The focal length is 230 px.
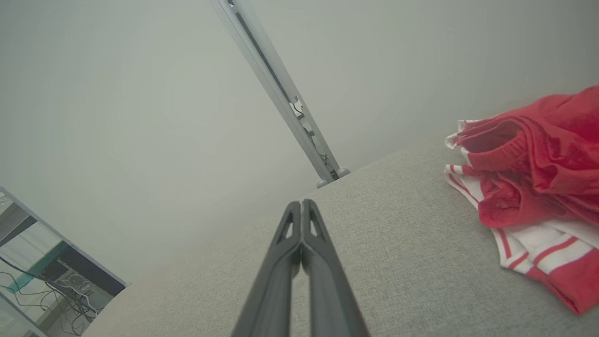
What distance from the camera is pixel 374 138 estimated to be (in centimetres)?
68.5

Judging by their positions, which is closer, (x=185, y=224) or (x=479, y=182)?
(x=479, y=182)

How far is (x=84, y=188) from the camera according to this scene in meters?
0.78

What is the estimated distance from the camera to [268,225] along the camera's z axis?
0.44m

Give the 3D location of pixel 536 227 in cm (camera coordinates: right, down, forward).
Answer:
(19.1, 3.3, 17.8)

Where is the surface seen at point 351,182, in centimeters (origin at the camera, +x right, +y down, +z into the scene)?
(9.3, -0.7, 41.4)

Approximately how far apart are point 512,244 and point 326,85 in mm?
564

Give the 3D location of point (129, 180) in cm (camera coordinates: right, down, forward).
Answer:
(-57.5, -2.1, 77.1)

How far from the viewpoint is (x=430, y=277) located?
7.47 inches

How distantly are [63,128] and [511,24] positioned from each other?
1283 mm

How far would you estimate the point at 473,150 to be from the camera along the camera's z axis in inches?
9.36

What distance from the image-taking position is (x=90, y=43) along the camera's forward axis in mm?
587

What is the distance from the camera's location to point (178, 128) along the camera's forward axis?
695 mm

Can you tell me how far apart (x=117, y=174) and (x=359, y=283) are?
34.31 inches

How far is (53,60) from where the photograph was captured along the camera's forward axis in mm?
599

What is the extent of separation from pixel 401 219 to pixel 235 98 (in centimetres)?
57.3

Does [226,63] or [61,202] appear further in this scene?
[61,202]

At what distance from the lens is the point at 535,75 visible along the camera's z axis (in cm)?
57.3

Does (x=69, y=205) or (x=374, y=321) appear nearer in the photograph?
(x=374, y=321)

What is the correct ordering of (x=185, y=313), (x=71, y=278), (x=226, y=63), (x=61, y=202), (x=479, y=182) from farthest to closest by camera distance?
(x=71, y=278), (x=61, y=202), (x=226, y=63), (x=185, y=313), (x=479, y=182)

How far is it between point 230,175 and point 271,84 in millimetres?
311

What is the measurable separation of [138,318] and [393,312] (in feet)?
1.60

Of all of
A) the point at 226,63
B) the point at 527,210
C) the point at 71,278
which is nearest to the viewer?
the point at 527,210
